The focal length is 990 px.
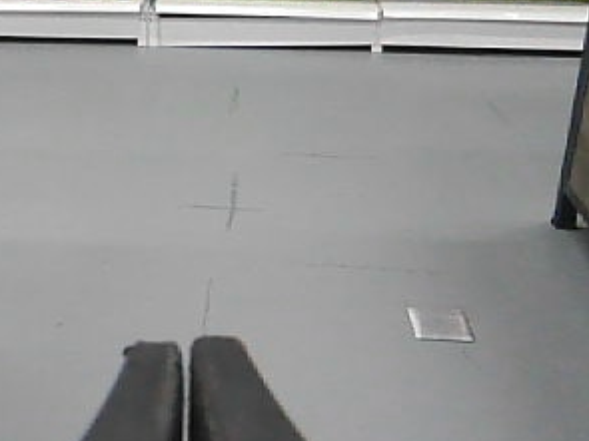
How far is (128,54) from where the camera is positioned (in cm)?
381.4

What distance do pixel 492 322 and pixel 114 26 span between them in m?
2.367

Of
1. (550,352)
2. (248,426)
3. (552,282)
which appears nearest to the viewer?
(248,426)

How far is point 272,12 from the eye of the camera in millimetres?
3929

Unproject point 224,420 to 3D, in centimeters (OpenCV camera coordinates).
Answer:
(-0.7, 1.9, 9.7)

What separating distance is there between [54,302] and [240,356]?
6.588 ft

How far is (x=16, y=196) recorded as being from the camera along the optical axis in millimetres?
2540

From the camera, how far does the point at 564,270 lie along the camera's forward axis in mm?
2327

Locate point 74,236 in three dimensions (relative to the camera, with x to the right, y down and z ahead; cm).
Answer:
(-52.7, 4.0, 234.0)

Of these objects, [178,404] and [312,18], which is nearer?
[178,404]

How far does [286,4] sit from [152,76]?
75.1 cm

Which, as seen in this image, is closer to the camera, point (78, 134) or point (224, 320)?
point (224, 320)

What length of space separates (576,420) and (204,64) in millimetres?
2295

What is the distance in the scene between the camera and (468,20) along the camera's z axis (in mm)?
3968

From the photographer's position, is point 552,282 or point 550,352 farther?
point 552,282

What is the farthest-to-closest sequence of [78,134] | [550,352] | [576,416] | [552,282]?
[78,134] → [552,282] → [550,352] → [576,416]

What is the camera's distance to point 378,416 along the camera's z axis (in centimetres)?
177.7

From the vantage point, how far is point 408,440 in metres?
1.725

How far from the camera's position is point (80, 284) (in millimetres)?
2129

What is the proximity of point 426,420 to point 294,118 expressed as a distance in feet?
5.249

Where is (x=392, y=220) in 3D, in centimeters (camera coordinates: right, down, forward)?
(24.0, -0.1, 252.6)

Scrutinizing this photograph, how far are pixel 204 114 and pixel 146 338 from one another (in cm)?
139.0

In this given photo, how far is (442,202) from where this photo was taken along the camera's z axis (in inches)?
104.19
